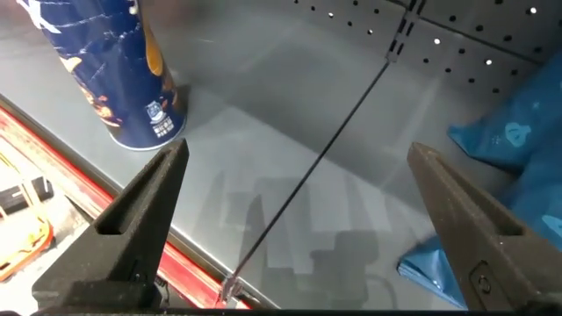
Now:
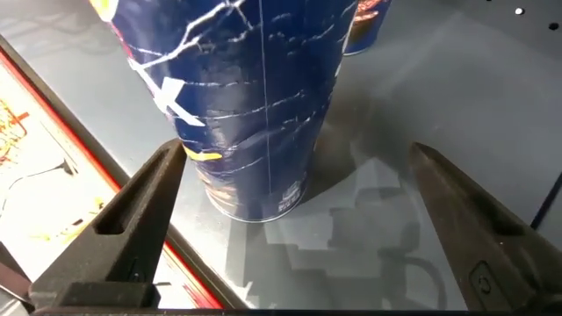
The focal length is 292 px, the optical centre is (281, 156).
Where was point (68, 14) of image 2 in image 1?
out of view
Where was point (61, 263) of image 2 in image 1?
on the gripper
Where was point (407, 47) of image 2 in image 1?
[268, 43]
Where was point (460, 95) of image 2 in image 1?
[302, 70]
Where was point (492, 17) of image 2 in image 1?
[321, 22]
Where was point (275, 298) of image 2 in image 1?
hidden
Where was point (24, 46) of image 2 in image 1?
out of view
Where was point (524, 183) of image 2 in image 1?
[338, 118]
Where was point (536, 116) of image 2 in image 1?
[349, 80]
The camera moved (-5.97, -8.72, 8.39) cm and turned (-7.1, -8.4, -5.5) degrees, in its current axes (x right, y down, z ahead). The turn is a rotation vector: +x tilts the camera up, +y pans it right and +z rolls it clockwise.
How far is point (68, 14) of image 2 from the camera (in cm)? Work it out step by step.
Same point in image 1: out of view, so can't triangulate
Depth ~ 28.5 cm
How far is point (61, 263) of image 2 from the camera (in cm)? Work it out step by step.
Same point in image 1: it moves with the camera, so can't triangulate
Depth ~ 6.8 cm
